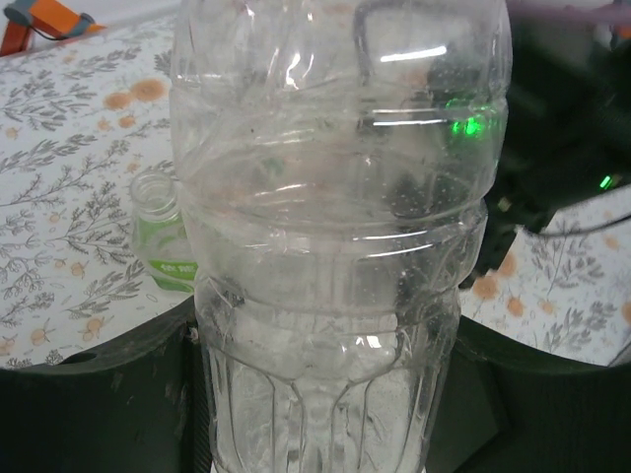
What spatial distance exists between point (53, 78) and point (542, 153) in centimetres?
56.2

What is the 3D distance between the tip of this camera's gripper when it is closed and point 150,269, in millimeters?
214

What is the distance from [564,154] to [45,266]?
0.44m

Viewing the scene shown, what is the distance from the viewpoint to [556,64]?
16.9cm

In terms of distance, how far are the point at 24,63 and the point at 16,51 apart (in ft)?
0.18

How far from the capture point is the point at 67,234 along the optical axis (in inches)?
15.72

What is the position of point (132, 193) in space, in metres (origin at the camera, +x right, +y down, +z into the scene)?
(-0.120, -0.029, 0.258)

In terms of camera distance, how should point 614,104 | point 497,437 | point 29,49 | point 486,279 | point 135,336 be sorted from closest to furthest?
point 497,437 → point 135,336 → point 614,104 → point 486,279 → point 29,49

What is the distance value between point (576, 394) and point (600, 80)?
0.601 feet

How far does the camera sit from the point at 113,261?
392 mm

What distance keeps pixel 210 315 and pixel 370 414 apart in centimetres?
5.5

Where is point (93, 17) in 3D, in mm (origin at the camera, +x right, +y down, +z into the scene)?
(-317, -319, 554)

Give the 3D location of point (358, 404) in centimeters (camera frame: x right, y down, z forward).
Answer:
(1.0, 3.5, 7.9)

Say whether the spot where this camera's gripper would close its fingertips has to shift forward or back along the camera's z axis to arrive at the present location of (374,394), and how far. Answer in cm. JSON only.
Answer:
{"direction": "back", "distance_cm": 6.8}

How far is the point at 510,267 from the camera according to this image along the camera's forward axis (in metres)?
0.44

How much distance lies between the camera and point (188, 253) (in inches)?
11.84

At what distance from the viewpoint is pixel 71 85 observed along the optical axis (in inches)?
19.29

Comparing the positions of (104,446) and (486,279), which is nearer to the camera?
(104,446)

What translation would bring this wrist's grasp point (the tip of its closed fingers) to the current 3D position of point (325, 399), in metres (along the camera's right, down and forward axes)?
(0.002, 0.014, -0.072)

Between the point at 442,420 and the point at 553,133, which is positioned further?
the point at 553,133

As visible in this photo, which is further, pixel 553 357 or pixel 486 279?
pixel 486 279

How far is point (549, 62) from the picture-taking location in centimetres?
16.9

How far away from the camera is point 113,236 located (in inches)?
15.93

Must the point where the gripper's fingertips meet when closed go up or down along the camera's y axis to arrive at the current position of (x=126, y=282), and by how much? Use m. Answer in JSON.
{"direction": "down", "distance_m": 0.026}

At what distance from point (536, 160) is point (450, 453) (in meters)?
0.18

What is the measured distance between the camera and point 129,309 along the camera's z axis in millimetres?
372

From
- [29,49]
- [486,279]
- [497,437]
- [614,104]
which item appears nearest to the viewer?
[497,437]
